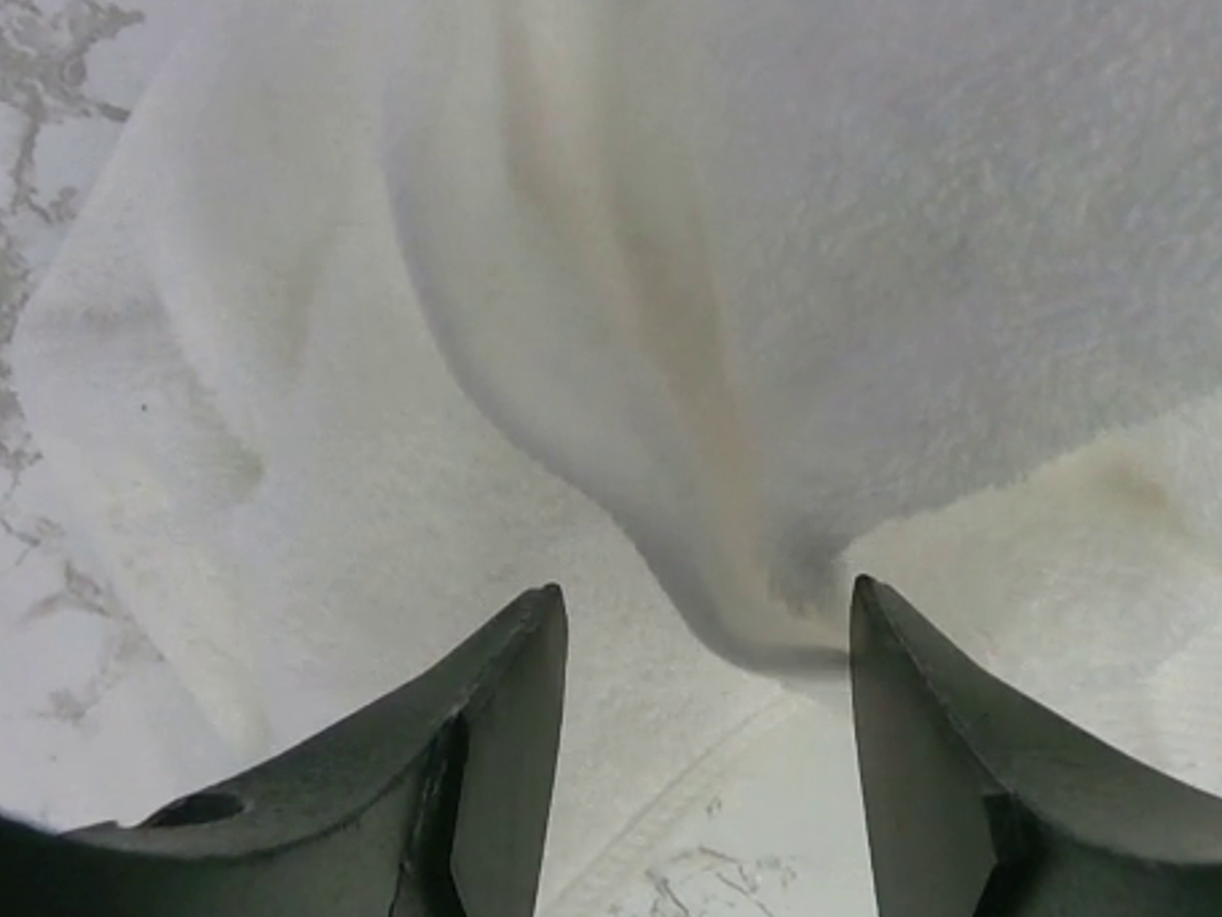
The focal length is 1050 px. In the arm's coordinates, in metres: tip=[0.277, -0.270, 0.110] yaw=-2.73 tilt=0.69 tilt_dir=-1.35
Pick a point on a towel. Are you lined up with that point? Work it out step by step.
Towel: pixel (427, 207)
Spot straight below the gripper: (641, 475)
Offset right in the picture ≈ -0.045 m
Offset up in the picture ≈ 0.061 m
Picture right, in the arm's axes = (cos(yaw), sin(yaw)) = (cos(-2.73), sin(-2.73)) = (-0.916, -0.400)
Picture up, in the arm's axes = (-sin(yaw), cos(yaw)) = (0.400, -0.916)
Move = offset right * picture right + offset up * picture up = -0.045 * (-0.916, -0.400) + 0.061 * (0.400, -0.916) = (0.066, -0.038) m
Target = tip + move = (0.277, -0.270) + (0.066, -0.038) = (0.343, -0.308) m
Distance to move = sqrt(0.066^2 + (-0.038)^2) = 0.076 m
Lined up (within 0.02 m)? 0.076 >= 0.02, so no
